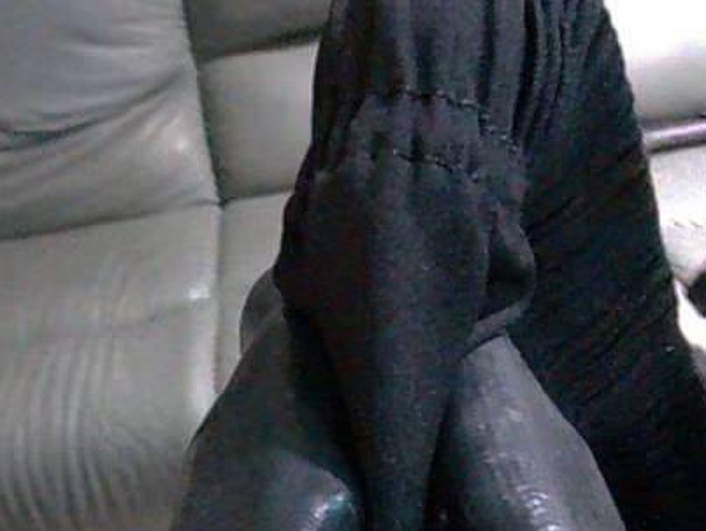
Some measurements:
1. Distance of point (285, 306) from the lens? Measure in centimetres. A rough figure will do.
Approximately 8cm.
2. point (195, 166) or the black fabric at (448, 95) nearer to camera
Should be the black fabric at (448, 95).
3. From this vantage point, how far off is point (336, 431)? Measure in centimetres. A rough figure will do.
I'd say 6cm.
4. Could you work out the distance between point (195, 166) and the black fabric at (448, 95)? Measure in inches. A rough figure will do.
About 42in apart.
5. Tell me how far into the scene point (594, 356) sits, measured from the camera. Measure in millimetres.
That's 118mm.
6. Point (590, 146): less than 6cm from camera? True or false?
False.
